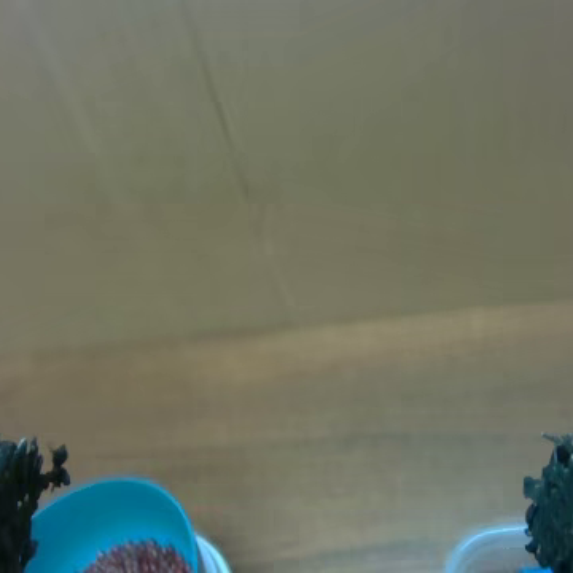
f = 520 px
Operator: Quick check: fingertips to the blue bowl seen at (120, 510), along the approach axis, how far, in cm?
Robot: 21.0cm
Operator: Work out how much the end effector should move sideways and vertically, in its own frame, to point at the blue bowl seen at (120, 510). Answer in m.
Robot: 0.134m left, 0.246m down
